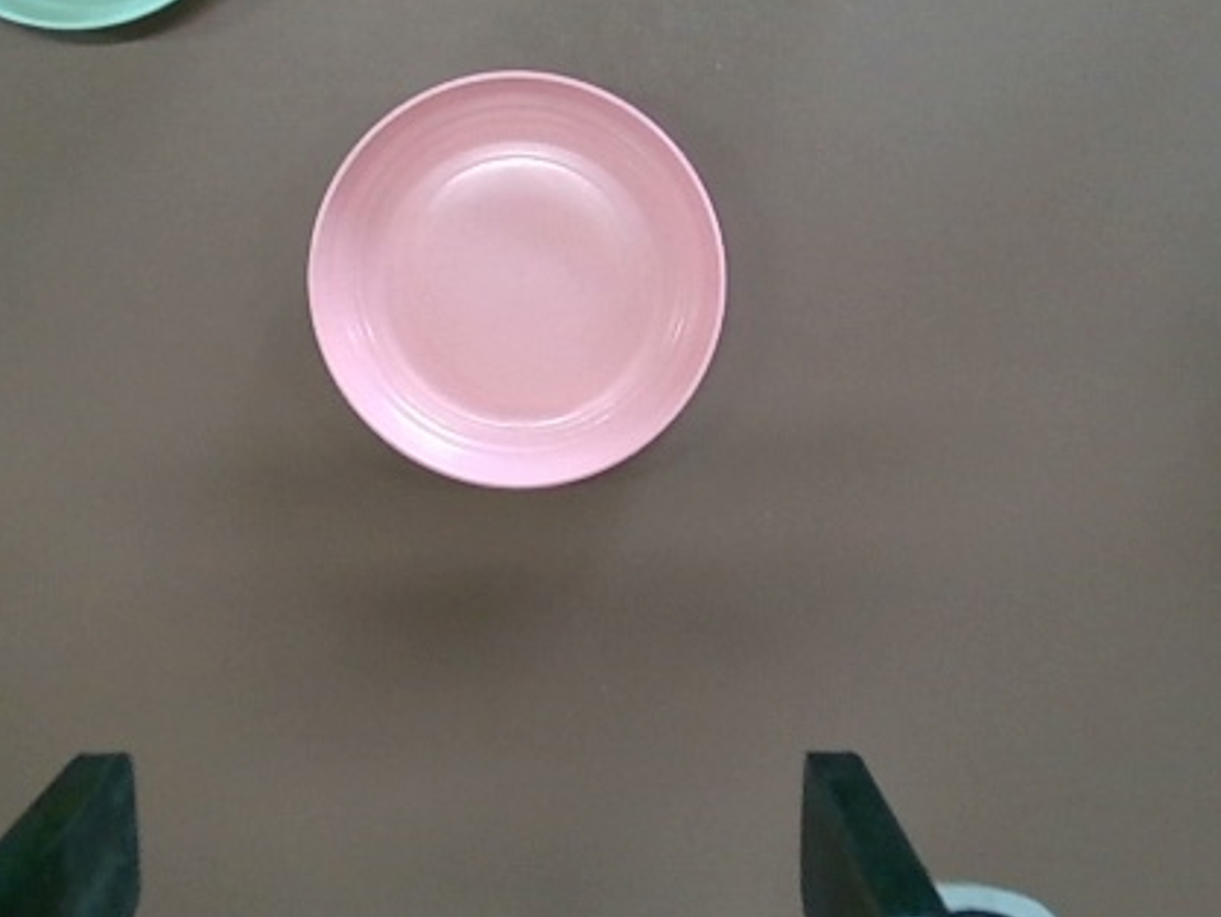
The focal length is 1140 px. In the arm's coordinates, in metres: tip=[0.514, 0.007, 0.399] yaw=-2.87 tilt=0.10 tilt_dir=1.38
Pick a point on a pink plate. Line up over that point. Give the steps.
Pink plate: at (518, 243)
Where the gripper would land: (559, 331)
Error right in the image ≈ -0.020 m
Error up in the image ≈ 0.044 m
Image right, in the arm's axes = (cos(yaw), sin(yaw)) = (cos(-2.87), sin(-2.87)) = (-0.963, -0.268)
Image up, in the arm's axes = (-sin(yaw), cos(yaw)) = (0.268, -0.963)
Move = error right × image right + error up × image up = -0.020 × (-0.963, -0.268) + 0.044 × (0.268, -0.963) = (0.031, -0.037) m
Goal = tip + move = (0.514, 0.007) + (0.031, -0.037) = (0.545, -0.030) m
Distance to move = √(0.031² + (-0.037)²) = 0.048 m
Lined up to begin with (within 0.02 m)? 0.048 ≥ 0.02, so no
